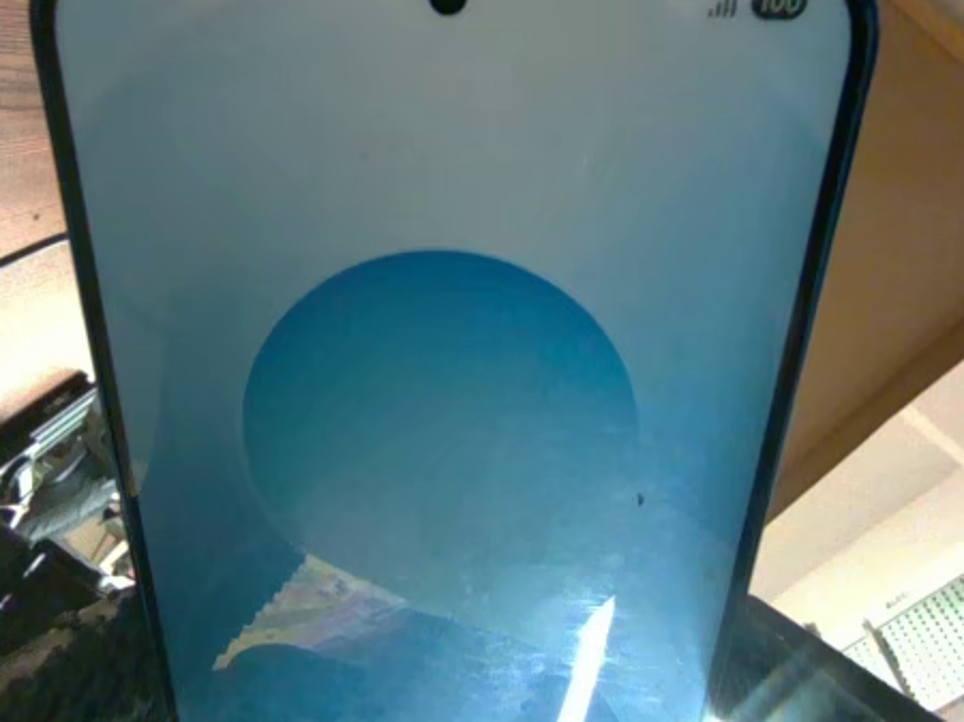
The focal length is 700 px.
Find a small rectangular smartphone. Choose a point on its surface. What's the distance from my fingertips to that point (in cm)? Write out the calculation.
Where the fingertips would meet: at (452, 627), depth ≈ 9.5 cm
Small rectangular smartphone: at (450, 208), depth ≈ 6.5 cm
Forward = object depth - fingertip depth = 6.5 - 9.5 = -3.0 cm
Right of the fingertips ≈ 0.0 cm
Down from the fingertips ≈ -5.0 cm
Distance = √(forward² + right² + down²) = √((-3.0)² + 0.0² + (-5.0)²) = 5.8 cm
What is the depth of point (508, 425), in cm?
7.5
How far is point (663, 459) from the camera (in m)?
0.076
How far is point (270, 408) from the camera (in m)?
0.074
